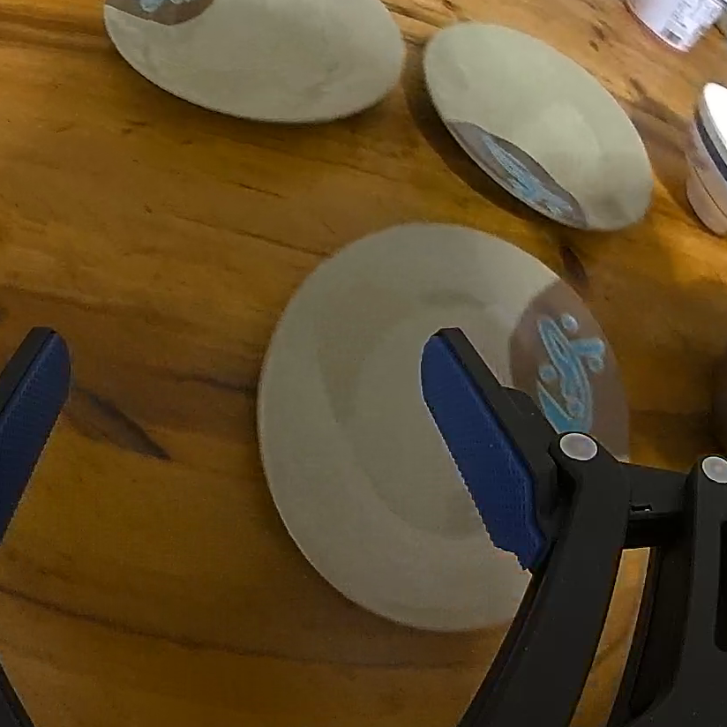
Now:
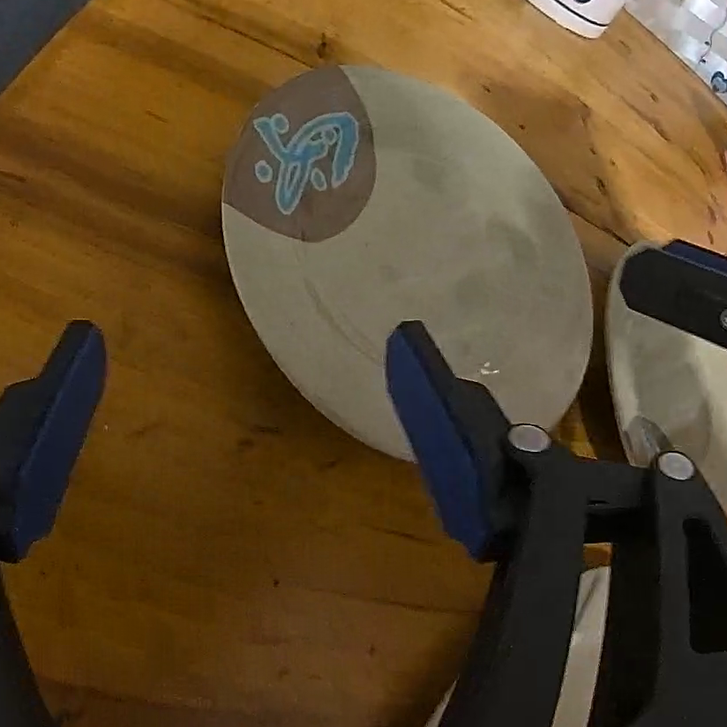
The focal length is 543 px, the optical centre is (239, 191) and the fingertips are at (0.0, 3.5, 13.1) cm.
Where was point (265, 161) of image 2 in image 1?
out of view
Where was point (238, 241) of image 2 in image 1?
[116, 24]
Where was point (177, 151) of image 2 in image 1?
[91, 3]
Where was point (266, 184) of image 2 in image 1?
out of view
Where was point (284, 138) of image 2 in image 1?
out of view
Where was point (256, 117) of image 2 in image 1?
out of view
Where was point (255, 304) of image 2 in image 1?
[132, 56]
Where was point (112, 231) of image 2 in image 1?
[47, 43]
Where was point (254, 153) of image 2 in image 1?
out of view
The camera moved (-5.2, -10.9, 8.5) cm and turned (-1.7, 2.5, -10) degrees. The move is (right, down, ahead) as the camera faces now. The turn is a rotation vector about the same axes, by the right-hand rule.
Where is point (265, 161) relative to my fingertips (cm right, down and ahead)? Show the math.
Same point in image 1: out of view, so can't triangulate
Estimated depth ≈ 16.6 cm
Right of the camera = (x - centre x) · depth / focal length = (265 - 239) · 16.6 / 543 = 0.8 cm
Down from the camera = (y - centre y) · depth / focal length = (161 - 191) · 16.6 / 543 = -0.9 cm
From the fingertips = (right, down, depth) - fingertips = (0.8, -0.9, 16.6) - (0.0, 3.5, 13.1) = (0.8, -4.4, 3.5) cm
Between the fingers? no
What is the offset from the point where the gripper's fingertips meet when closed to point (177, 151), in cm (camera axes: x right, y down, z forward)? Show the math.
Same point in image 1: (91, 3)
Lens distortion: too large to triangulate
Estimated depth ≈ 18.2 cm
Right of the camera = (x - centre x) · depth / focal length = (177 - 239) · 18.2 / 543 = -2.1 cm
Down from the camera = (y - centre y) · depth / focal length = (151 - 191) · 18.2 / 543 = -1.3 cm
From the fingertips = (right, down, depth) - fingertips = (-2.1, -1.3, 18.2) - (0.0, 3.5, 13.1) = (-2.1, -4.8, 5.1) cm
Between the fingers? no
